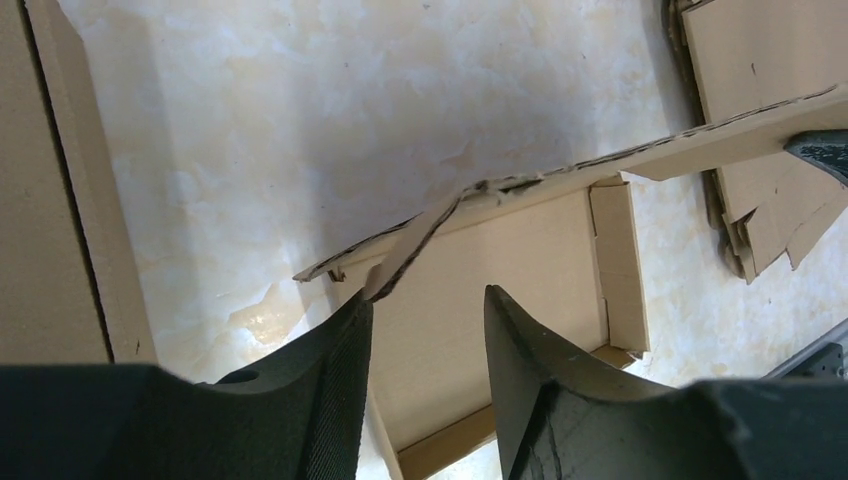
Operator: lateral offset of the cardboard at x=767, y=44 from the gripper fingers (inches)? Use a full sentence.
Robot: The sideways correction needed to align the end effector with the cardboard at x=767, y=44 is 11.3 in to the right.
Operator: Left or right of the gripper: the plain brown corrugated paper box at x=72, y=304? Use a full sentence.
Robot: From the hand's current position, the plain brown corrugated paper box at x=72, y=304 is to the left.
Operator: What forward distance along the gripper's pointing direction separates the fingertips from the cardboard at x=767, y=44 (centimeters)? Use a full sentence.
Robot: Counting only the direction the gripper points, the cardboard at x=767, y=44 is ahead of the jaw tips by 28.3 cm.
